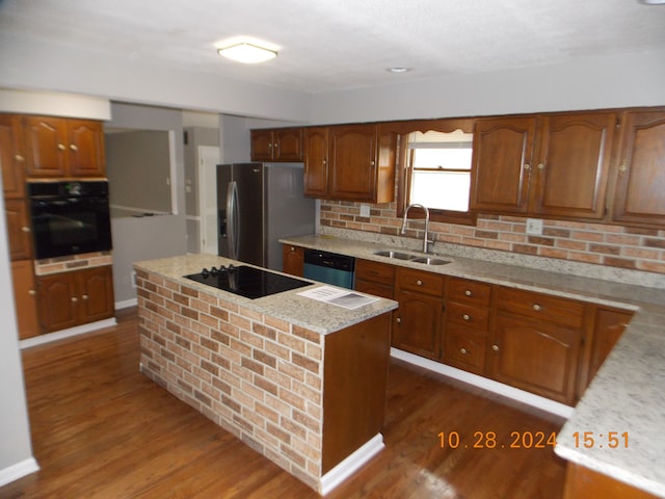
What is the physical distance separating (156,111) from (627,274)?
4881 mm

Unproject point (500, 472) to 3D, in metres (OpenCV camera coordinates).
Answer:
(0.93, 1.23, 2.40)

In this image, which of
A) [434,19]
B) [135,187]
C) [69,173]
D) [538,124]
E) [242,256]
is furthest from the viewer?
[135,187]

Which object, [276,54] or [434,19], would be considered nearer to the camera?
[434,19]

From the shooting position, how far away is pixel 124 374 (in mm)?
3432

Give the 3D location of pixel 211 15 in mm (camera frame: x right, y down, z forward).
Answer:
(-580, -1122, 2086)

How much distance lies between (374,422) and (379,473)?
27 cm

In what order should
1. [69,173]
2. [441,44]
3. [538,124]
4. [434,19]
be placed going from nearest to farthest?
1. [434,19]
2. [441,44]
3. [538,124]
4. [69,173]

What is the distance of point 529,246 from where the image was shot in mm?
3432

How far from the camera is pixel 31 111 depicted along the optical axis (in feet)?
11.9

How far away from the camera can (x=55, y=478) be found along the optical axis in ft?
7.52

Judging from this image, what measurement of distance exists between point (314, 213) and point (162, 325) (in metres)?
2.27

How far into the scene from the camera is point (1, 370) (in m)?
2.17

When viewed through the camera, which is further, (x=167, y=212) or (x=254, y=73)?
(x=167, y=212)

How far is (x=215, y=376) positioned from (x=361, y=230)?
231cm

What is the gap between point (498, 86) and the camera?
3225 millimetres

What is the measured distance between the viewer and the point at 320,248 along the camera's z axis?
4152 millimetres

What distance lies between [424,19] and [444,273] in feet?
6.01

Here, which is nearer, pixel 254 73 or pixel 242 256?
pixel 254 73

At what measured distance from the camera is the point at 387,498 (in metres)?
2.19

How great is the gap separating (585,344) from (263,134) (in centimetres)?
377

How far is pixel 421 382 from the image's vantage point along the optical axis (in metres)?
3.42

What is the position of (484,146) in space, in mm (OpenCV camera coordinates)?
(1166, -792, 3336)
